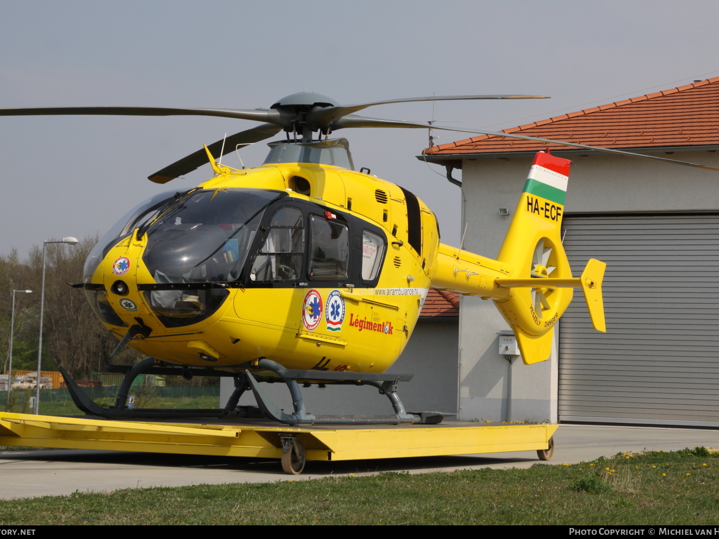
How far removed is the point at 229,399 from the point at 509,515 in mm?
7126

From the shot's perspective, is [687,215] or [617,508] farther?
[687,215]

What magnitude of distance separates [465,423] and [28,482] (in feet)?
22.3

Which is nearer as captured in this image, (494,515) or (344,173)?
(494,515)

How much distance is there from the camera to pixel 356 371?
12023 mm

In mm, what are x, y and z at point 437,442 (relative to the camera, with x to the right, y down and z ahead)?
(980, 2182, 11096)

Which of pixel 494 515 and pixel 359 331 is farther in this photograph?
pixel 359 331

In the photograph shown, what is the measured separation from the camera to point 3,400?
3094 centimetres

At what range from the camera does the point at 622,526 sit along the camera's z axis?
6.07 m

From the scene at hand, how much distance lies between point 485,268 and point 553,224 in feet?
9.15

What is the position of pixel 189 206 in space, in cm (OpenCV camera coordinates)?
(-199, -74, 1028)

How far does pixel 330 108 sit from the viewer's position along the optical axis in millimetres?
11249

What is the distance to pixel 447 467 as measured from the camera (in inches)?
449

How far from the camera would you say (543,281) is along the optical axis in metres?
14.5

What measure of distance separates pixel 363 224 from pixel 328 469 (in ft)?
10.5

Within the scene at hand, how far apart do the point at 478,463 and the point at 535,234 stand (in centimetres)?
518

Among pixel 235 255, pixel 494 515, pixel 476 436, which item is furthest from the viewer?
pixel 476 436

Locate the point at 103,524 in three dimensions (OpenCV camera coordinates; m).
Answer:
(-1.65, 1.64, 5.64)

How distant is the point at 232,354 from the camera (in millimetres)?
10364

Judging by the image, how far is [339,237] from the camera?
11031mm

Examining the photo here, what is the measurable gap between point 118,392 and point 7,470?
8.60ft

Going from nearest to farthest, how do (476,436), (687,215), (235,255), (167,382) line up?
(235,255)
(476,436)
(687,215)
(167,382)

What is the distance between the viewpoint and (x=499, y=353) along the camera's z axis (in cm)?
2213
